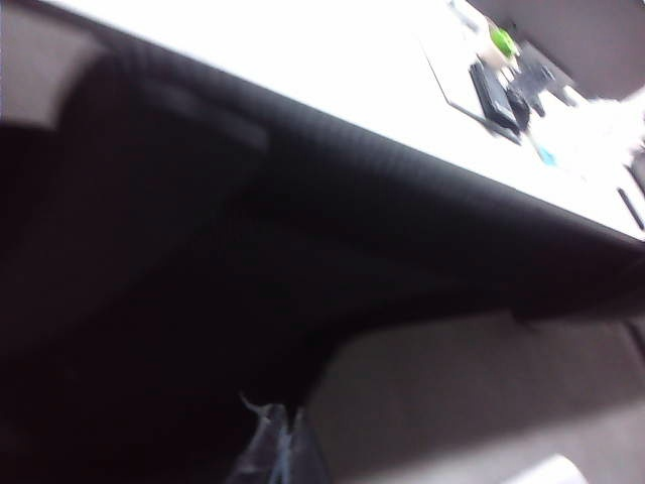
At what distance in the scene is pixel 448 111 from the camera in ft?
2.884

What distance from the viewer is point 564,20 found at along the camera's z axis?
1583 millimetres

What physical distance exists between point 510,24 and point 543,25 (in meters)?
0.126

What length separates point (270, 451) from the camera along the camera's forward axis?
0.267 feet

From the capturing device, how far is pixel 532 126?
4.081 feet

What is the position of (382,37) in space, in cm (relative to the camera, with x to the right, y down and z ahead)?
(9.4, -37.4, 83.6)

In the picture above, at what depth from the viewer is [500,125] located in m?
1.038

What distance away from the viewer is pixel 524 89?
49.98 inches

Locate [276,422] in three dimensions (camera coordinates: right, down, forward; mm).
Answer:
(-10, 34, 88)

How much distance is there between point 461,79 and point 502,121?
13.2 cm

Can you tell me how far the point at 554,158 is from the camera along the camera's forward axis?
1249 mm

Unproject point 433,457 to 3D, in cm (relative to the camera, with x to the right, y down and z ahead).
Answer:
(9.5, 19.8, 42.6)

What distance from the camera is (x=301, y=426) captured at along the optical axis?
0.089 meters

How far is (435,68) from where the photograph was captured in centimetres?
95.1
